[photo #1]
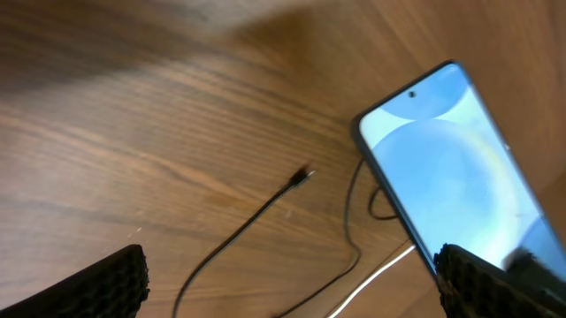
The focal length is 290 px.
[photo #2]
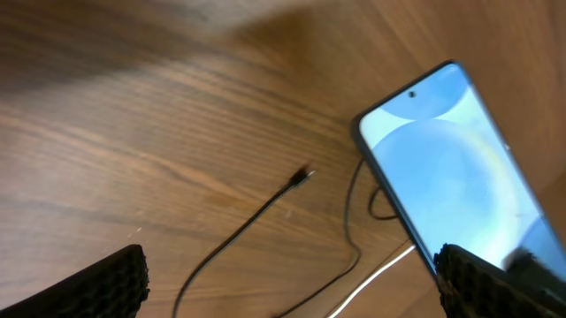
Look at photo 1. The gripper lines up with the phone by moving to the right.
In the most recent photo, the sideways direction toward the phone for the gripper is right.
